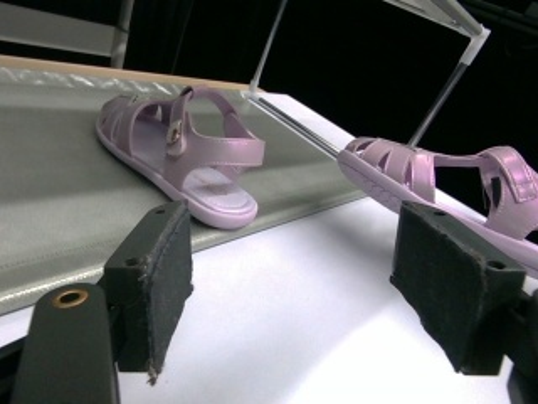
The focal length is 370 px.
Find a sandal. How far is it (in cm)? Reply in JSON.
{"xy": [194, 164], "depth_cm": 23.7}
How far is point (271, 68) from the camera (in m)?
1.592
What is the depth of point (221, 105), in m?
0.282
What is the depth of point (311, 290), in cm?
24.4
